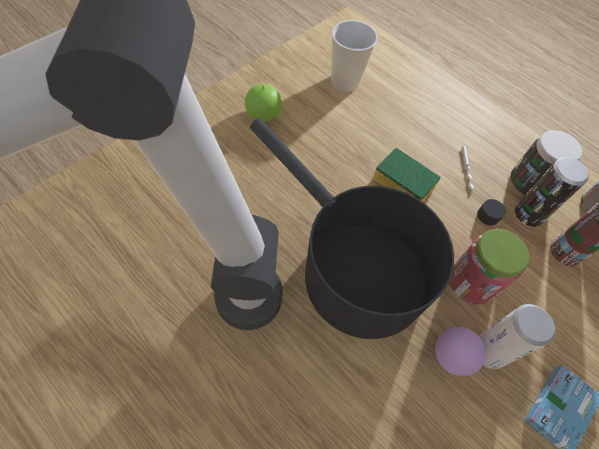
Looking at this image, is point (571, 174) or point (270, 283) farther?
point (571, 174)

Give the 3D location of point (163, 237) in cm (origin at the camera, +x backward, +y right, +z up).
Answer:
(-73.1, -22.0, -2.0)

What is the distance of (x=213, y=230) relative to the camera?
1.472ft

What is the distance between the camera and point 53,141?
167.5 cm

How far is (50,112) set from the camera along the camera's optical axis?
291mm

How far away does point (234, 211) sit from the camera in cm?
44.3

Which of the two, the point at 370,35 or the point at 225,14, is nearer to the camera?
the point at 370,35

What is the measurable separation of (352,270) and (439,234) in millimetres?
148

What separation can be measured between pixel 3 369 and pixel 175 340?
0.751ft

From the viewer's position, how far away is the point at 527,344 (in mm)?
554

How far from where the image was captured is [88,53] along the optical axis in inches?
9.96

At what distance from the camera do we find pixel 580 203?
2.704 ft

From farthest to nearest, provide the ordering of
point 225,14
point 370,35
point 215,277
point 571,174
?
point 225,14, point 370,35, point 571,174, point 215,277

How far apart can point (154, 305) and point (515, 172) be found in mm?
660

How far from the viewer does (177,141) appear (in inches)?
13.41

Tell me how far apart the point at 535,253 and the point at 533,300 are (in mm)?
88

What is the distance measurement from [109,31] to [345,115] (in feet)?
2.21

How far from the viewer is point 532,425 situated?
24.38 inches

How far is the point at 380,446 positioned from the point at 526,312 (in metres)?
0.26

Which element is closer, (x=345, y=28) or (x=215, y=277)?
(x=215, y=277)

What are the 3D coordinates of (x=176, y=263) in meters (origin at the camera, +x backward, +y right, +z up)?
(-0.709, -0.193, -0.061)

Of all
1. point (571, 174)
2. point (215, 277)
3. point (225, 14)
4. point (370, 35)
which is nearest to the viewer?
point (215, 277)

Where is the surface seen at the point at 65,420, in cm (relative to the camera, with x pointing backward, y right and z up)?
(-58.8, -30.4, -25.5)
